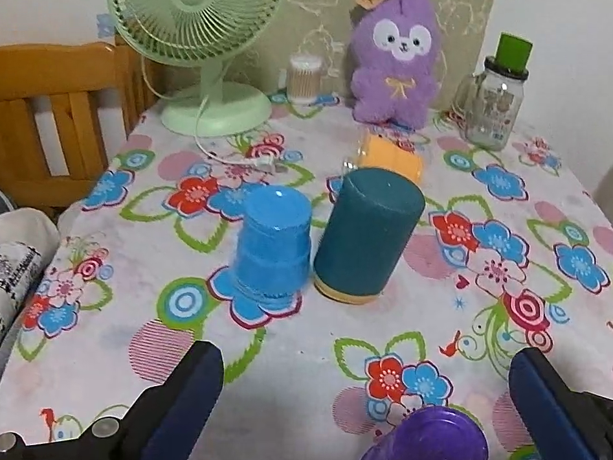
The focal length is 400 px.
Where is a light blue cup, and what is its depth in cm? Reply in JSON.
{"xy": [274, 248], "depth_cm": 29.6}
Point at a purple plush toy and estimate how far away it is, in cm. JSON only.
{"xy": [397, 43], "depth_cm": 54.7}
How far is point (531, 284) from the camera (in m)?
0.395
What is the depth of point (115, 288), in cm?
30.6
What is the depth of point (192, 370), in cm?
9.4
